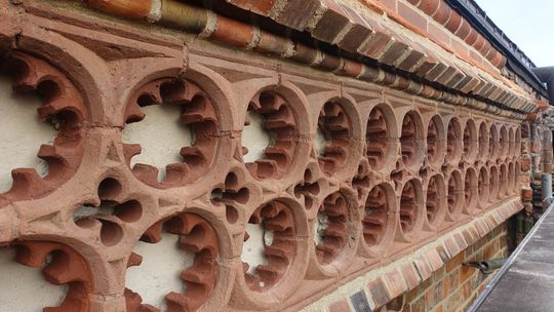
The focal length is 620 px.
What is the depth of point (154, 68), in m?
1.168
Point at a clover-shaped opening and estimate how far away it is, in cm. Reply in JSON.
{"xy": [170, 132], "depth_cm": 128.2}
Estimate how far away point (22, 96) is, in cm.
110.7
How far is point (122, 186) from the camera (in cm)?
114.0
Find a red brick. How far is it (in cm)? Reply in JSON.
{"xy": [233, 32], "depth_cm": 125.9}
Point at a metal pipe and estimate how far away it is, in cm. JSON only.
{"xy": [487, 265], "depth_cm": 263.1}
